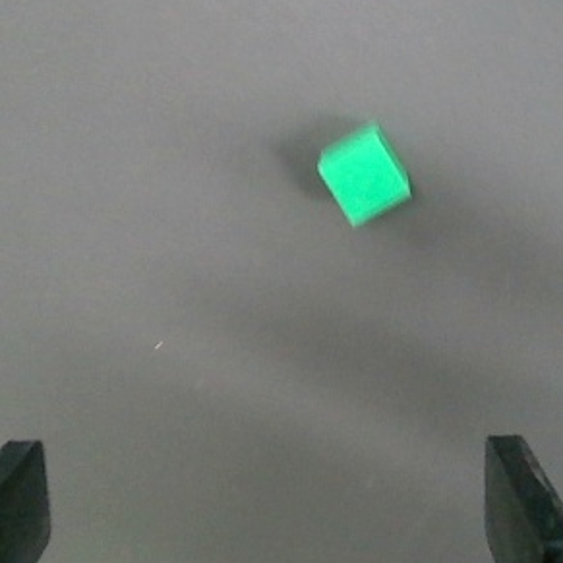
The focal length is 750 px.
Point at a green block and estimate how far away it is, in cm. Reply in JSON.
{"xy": [362, 175], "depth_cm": 39.7}
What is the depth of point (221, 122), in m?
0.414
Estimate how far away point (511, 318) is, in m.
0.434
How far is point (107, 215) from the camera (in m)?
0.433
